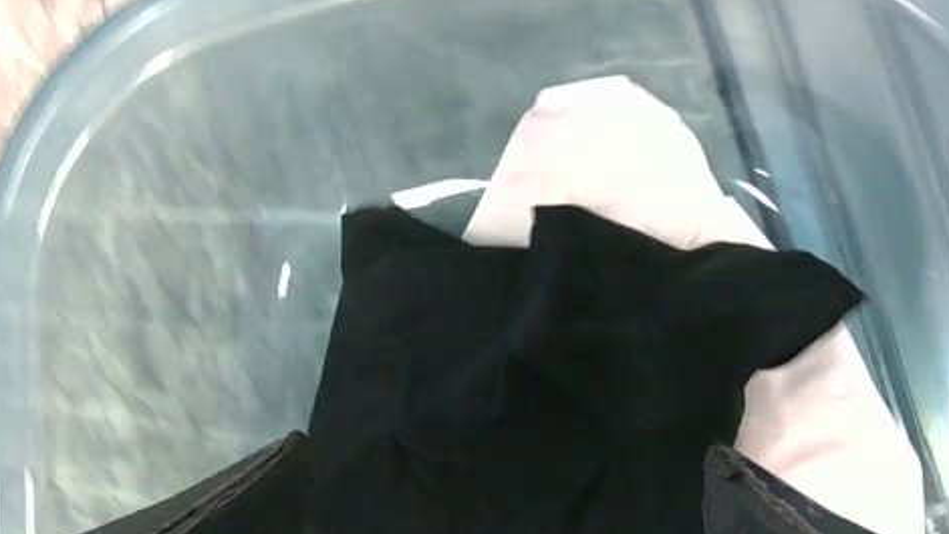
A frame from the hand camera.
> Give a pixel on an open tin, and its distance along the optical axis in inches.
The camera can't see the open tin from here.
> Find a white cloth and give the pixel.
(x=601, y=146)
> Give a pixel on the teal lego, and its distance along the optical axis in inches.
I can't tell, because I don't see any teal lego.
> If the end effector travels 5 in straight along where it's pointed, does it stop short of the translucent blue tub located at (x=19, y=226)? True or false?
False
